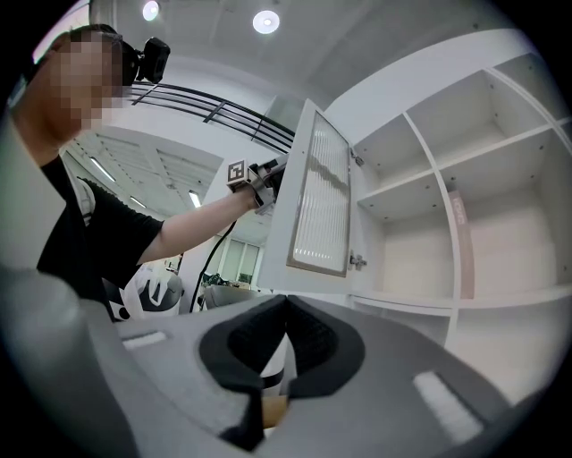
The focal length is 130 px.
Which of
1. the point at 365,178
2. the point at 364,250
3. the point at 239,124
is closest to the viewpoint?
the point at 364,250

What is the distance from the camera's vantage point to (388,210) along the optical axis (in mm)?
459

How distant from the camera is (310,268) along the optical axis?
0.317 m

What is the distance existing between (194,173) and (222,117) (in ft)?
3.800

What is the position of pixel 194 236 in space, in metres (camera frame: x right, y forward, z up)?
(-0.238, 0.305, -0.023)

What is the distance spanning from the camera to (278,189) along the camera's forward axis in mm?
356

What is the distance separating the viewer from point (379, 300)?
28.3cm

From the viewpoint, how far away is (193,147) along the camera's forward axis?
1291 millimetres

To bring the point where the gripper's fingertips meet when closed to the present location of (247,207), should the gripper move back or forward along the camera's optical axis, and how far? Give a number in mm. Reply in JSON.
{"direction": "forward", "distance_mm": 242}

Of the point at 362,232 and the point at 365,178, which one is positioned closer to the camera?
the point at 362,232

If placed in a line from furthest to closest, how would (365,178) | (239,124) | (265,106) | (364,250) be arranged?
(265,106) > (239,124) > (365,178) > (364,250)

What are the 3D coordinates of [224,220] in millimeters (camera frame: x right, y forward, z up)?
(-163, 332, 18)

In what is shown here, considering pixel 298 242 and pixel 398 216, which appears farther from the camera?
pixel 398 216

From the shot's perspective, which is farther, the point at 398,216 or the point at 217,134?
the point at 217,134

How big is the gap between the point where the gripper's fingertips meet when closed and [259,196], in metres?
0.268

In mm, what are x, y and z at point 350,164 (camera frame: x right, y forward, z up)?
(265, 504, 266)

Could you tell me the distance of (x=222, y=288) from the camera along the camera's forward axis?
0.883m

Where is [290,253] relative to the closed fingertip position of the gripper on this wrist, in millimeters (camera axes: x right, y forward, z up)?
(13, 192, -5)

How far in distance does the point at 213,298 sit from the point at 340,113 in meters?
2.200

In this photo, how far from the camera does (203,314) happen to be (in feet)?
0.206

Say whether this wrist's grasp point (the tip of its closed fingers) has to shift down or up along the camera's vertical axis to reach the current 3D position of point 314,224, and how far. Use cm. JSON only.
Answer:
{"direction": "up", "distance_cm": 6.0}

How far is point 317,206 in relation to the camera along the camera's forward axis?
0.365 meters

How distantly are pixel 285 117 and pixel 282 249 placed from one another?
4.010 metres

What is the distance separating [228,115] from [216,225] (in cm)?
253.3

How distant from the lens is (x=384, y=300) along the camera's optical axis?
0.269 meters

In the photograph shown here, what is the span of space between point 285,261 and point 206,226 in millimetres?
218

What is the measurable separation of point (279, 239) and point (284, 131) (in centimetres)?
269.3
